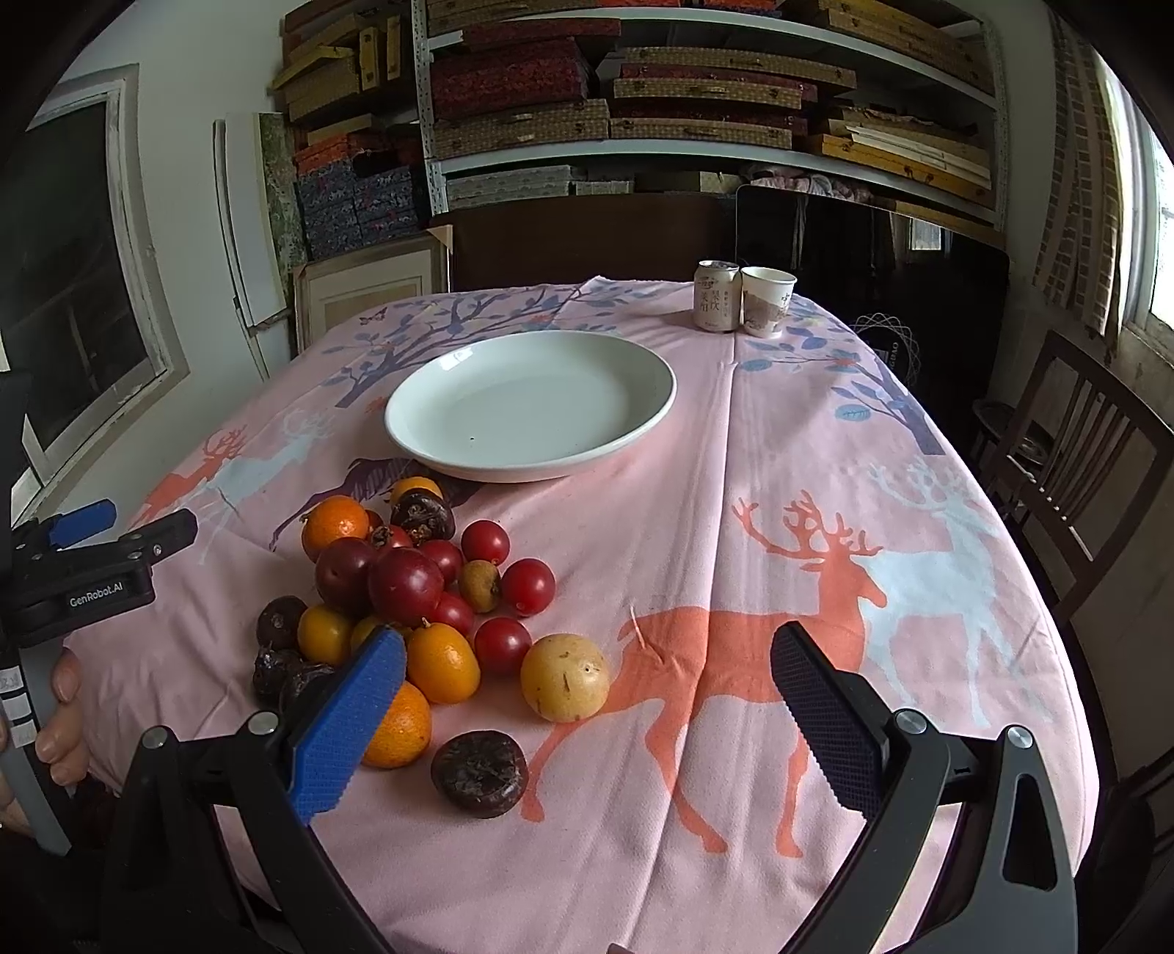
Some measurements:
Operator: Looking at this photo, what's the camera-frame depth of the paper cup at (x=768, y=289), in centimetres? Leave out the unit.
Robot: 48.3
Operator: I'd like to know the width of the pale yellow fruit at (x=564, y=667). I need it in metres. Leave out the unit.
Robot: 0.040
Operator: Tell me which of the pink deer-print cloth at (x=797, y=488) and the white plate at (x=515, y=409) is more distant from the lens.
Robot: white plate
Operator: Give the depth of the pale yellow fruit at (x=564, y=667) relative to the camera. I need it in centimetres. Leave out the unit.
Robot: 18.7
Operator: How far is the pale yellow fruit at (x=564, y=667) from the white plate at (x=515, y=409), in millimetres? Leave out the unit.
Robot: 277
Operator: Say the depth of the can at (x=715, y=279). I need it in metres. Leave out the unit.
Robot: 0.510
